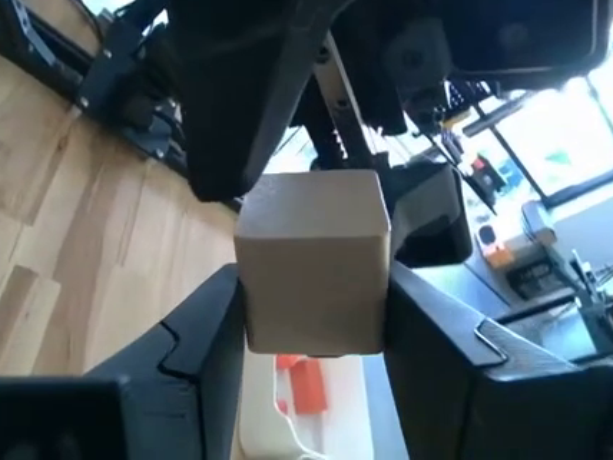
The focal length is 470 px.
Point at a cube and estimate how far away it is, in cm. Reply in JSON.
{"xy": [255, 281], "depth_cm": 9.2}
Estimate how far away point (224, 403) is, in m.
0.080
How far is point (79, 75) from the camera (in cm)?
55.8
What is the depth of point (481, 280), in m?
4.935
